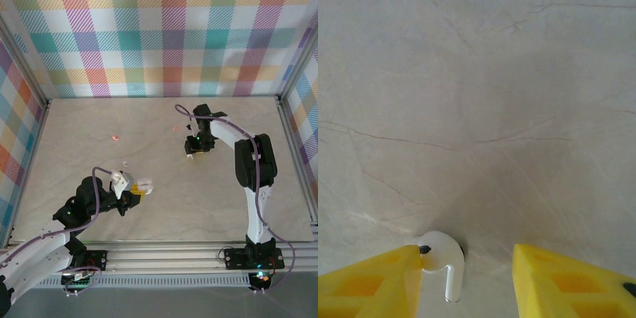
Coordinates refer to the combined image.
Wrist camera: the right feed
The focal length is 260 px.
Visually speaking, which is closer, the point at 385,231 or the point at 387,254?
the point at 387,254

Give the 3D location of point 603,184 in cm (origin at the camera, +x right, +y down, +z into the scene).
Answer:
(4.2, 0.9, 8.9)

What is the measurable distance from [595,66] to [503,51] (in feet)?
0.094

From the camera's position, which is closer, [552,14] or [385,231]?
[552,14]

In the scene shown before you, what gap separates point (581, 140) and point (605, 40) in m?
0.030

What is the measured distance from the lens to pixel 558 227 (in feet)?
0.315

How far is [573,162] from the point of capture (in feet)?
0.292

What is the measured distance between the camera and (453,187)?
9.9 centimetres

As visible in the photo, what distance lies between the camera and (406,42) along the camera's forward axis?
0.088 meters

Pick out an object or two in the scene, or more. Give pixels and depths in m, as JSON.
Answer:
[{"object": "tiny white plastic earbud", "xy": [442, 265], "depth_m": 0.098}]

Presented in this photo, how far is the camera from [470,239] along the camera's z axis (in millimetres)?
103

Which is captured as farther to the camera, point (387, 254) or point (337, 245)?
point (337, 245)

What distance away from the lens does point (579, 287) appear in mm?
73

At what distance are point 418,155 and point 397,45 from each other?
3.9 centimetres

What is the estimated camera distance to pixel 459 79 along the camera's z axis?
0.088 metres

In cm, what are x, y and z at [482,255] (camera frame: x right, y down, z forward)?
(0.2, 3.9, 10.5)

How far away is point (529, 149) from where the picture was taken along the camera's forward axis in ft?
0.297

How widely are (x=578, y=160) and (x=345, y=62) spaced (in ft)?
0.297
